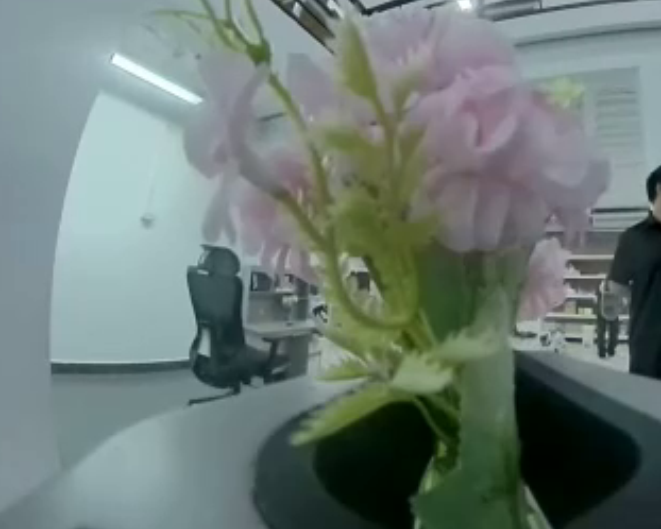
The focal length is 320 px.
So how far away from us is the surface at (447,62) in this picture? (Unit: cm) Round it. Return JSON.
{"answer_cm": 7}
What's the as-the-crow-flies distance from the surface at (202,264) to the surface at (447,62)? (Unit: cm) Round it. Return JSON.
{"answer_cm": 222}
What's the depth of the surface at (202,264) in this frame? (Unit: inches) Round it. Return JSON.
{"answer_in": 84}
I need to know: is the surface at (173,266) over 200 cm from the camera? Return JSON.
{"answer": true}
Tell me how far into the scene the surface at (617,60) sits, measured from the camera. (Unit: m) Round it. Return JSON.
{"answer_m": 1.10}
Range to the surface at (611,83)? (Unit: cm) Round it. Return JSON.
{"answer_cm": 125}
